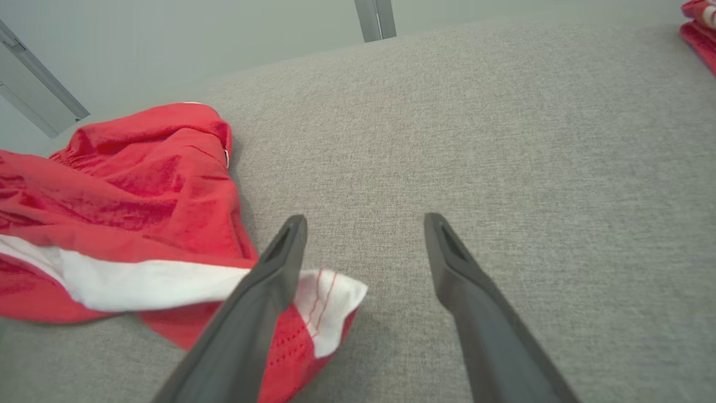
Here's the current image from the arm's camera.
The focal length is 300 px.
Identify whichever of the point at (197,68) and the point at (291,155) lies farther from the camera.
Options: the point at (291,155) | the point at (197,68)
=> the point at (197,68)
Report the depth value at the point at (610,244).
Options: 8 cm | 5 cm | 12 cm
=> 12 cm
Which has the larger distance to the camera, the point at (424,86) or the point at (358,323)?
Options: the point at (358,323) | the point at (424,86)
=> the point at (424,86)
